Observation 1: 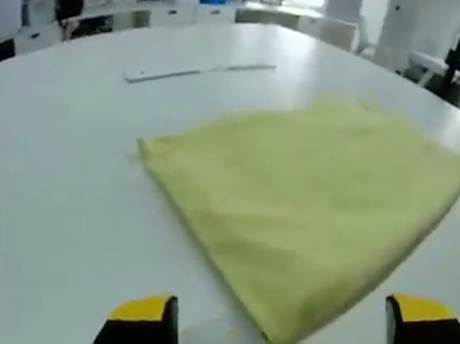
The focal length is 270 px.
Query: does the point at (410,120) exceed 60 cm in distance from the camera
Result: No.
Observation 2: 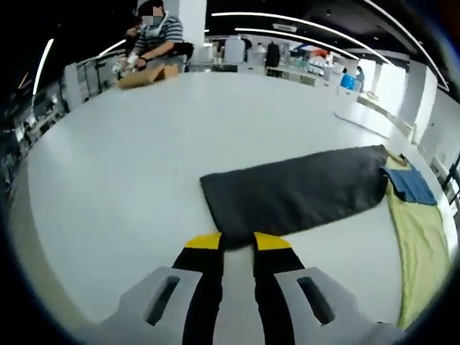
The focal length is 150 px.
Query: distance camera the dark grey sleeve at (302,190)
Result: Approximately 17.3 cm.
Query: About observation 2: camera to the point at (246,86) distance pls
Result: Approximately 54.8 cm.
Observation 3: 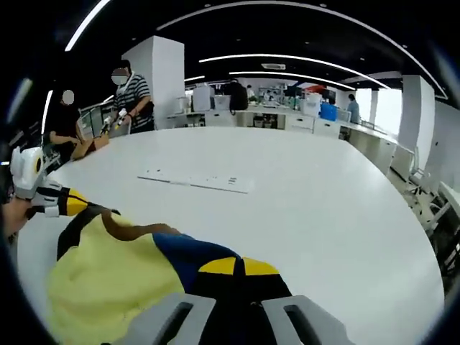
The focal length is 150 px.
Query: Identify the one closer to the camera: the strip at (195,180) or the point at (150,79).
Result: The strip at (195,180).
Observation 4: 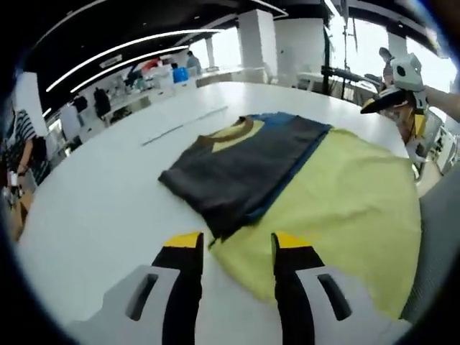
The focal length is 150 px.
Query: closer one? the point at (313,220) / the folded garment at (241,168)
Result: The point at (313,220).
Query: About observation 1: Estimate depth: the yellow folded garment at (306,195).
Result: Approximately 21.7 cm.
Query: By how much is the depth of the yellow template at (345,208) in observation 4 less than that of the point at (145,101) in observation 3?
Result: 94.5 cm.
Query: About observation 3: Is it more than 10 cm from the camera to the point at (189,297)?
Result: No.
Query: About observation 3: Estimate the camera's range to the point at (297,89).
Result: Approximately 420.9 cm.
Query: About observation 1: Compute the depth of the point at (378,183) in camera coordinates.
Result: Approximately 24.0 cm.
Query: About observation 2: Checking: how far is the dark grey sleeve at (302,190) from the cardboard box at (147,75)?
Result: Approximately 89.4 cm.
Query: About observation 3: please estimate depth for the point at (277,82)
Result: Approximately 461.0 cm.
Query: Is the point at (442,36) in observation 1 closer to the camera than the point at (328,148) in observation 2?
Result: No.
